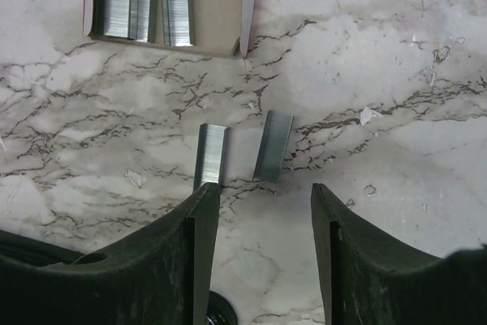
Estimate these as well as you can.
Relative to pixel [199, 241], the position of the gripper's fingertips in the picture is higher.
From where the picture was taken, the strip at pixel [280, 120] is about 7 in away.
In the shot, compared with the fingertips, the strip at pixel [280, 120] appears higher.
